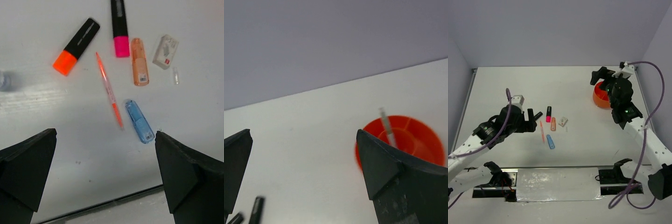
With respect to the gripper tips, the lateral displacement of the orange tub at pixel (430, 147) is 9.0 inches right.
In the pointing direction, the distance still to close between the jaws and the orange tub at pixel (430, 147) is 3.4 inches.
